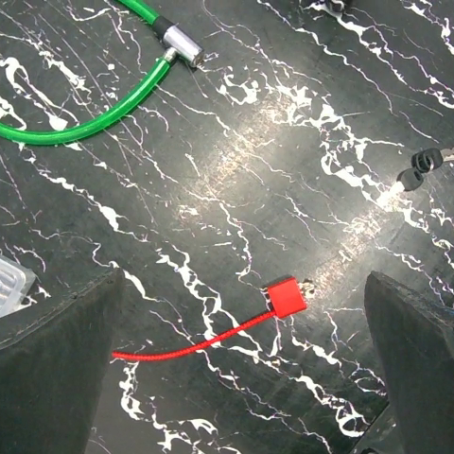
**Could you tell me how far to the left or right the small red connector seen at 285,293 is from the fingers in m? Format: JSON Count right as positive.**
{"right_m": 0.038}

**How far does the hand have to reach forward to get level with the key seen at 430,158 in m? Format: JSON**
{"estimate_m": 0.247}

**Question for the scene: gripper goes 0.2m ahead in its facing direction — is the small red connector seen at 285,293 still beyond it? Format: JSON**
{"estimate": false}

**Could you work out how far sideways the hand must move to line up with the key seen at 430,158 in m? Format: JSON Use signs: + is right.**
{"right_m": 0.192}

